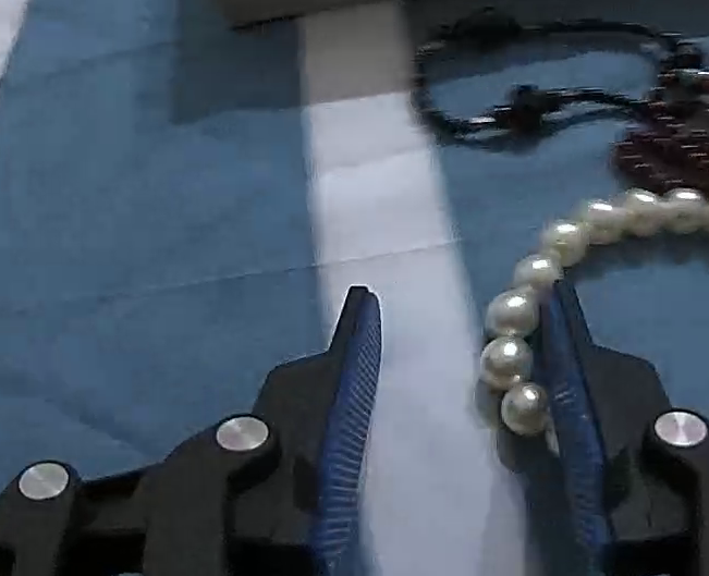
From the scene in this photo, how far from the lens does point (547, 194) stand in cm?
14.0

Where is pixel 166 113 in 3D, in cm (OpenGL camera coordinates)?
(-5.0, 4.3, -16.8)

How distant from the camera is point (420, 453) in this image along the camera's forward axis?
0.121 metres

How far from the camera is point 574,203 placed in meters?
0.138

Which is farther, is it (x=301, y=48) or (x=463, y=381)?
(x=301, y=48)

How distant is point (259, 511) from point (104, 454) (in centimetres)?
6.8

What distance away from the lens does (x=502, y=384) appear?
0.395ft

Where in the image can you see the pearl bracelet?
(671, 310)

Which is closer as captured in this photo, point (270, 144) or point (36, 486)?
point (36, 486)

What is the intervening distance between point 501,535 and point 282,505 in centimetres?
5.2

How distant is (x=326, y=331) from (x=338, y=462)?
0.051 meters

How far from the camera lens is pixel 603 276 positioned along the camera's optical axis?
12.9 centimetres

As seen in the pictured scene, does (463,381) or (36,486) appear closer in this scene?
(36,486)

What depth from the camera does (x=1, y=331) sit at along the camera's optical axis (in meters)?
0.145

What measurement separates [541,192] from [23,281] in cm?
12.4

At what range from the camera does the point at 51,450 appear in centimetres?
13.1

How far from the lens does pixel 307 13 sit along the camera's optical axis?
17.6cm

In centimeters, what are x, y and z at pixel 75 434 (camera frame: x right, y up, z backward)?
(-5.9, -3.3, -13.2)
